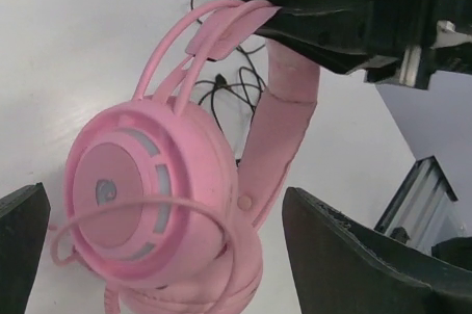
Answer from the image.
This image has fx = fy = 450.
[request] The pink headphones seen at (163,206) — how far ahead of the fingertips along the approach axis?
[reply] The pink headphones seen at (163,206): 28 mm.
